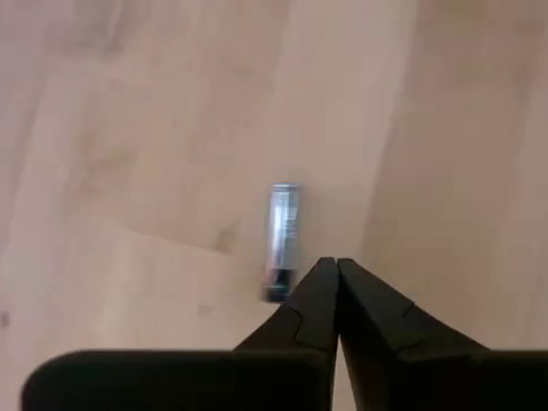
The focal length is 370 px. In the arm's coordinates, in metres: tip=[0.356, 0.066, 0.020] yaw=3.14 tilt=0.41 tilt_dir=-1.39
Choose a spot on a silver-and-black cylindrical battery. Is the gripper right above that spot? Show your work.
Silver-and-black cylindrical battery: pixel (282, 250)
Going straight down, the gripper lands at: (343, 265)
Offset right in the picture ≈ -0.022 m
Offset up in the picture ≈ 0.005 m
Picture right, in the arm's axes = (cos(yaw), sin(yaw)) = (cos(3.14), sin(3.14)) = (-1.000, 0.002)
Picture up, in the arm's axes = (-sin(yaw), cos(yaw)) = (-0.002, -1.000)
Move = offset right · picture right + offset up · picture up = -0.022 · (-1.000, 0.002) + 0.005 · (-0.002, -1.000) = (0.022, -0.005) m
Target = tip + move = (0.356, 0.066) + (0.022, -0.005) = (0.378, 0.061) m
Distance to move = √(0.022² + (-0.005)²) = 0.023 m
Lined up (within 0.02 m)? 0.023 ≥ 0.02, so no
